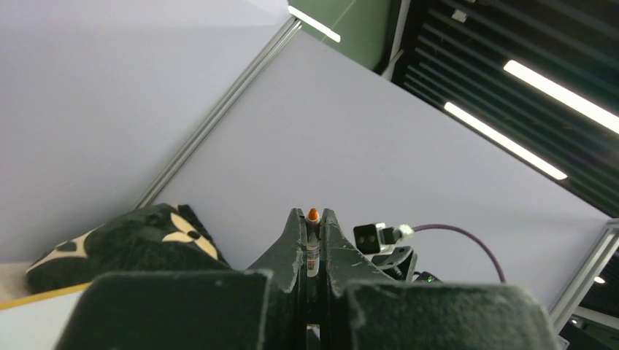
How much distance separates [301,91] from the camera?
950 millimetres

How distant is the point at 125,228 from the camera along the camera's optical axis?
71.1 centimetres

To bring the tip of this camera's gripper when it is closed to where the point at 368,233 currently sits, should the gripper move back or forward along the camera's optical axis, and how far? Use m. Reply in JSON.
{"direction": "forward", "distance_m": 0.282}

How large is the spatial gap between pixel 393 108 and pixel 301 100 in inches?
10.56

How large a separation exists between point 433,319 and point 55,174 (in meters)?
0.834

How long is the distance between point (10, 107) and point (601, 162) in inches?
130.14

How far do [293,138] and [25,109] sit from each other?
0.583m

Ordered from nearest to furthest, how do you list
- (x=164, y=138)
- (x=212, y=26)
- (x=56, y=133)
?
(x=56, y=133) → (x=212, y=26) → (x=164, y=138)

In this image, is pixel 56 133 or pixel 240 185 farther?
pixel 240 185

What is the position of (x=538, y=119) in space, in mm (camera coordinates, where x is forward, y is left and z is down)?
(2460, -1764, -435)

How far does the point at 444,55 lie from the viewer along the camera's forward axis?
99.73 inches

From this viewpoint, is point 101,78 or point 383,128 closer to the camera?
point 101,78

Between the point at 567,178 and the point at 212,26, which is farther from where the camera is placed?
the point at 567,178

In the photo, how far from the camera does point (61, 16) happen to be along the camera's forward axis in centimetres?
49.5

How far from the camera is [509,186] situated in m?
0.816

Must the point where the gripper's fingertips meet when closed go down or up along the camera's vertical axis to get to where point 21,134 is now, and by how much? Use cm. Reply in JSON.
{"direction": "up", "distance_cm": 9.1}

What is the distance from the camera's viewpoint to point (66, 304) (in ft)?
0.104

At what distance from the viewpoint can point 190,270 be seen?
69.6cm

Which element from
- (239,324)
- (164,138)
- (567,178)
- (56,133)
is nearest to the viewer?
(239,324)

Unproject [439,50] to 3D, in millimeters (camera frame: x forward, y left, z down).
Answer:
(2484, -986, -987)

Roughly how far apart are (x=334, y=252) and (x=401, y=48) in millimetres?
2952

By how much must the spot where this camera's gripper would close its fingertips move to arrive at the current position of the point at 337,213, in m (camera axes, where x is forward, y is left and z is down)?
(0.717, -0.063, 0.086)

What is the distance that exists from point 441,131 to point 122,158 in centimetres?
83.7

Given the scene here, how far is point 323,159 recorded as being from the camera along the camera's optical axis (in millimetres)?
901

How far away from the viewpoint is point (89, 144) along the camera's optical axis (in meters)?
0.676

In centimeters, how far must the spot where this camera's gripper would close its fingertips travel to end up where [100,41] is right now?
62.7

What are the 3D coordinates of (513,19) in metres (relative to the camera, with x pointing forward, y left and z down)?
(1.861, -1.188, -0.931)
